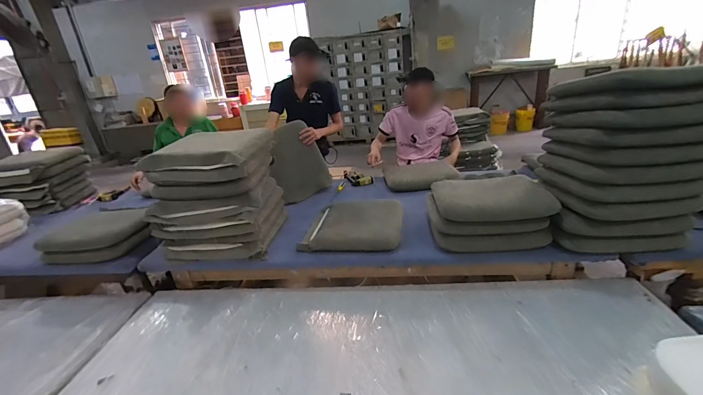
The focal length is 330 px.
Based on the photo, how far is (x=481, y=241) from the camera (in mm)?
1354

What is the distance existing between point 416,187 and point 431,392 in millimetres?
1190

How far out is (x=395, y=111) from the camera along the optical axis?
242.7 cm

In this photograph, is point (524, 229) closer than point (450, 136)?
Yes

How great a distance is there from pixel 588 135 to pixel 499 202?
407 mm

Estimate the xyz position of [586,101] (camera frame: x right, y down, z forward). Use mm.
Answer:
(920, -374, 1297)

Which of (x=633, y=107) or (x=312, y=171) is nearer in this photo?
(x=633, y=107)

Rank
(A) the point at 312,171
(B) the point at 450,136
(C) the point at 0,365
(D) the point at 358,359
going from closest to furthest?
1. (D) the point at 358,359
2. (C) the point at 0,365
3. (A) the point at 312,171
4. (B) the point at 450,136

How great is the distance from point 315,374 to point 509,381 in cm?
57.6

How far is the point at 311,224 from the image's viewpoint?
1710 millimetres

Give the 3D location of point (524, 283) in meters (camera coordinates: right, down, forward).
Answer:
(0.696, 0.347, 1.334)

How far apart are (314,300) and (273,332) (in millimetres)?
206

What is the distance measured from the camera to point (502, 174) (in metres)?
1.604

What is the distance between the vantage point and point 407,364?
1038mm

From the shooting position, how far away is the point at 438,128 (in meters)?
2.363

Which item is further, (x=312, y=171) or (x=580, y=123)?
(x=312, y=171)

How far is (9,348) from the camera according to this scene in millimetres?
1263

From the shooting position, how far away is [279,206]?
1678mm

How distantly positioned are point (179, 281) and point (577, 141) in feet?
6.025

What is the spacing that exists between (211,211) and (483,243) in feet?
3.658

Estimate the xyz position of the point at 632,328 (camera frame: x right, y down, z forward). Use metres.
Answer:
(0.900, 0.420, 1.062)

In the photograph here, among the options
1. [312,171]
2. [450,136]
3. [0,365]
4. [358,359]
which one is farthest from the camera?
[450,136]

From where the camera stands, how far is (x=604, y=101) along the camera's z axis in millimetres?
1201
